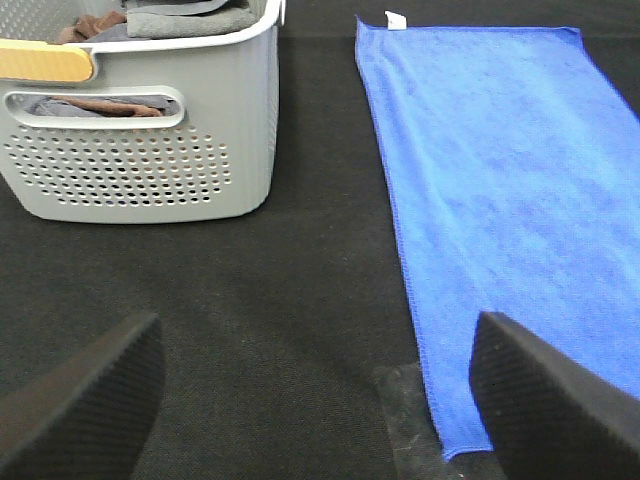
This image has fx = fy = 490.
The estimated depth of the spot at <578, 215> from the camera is 49 centimeters.
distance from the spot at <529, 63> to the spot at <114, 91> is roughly 56 centimeters
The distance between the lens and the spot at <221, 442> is 34 centimeters.
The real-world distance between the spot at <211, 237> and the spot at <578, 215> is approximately 36 centimeters.
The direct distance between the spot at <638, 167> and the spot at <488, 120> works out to 17 centimeters.
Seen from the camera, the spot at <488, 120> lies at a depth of 59 centimeters.
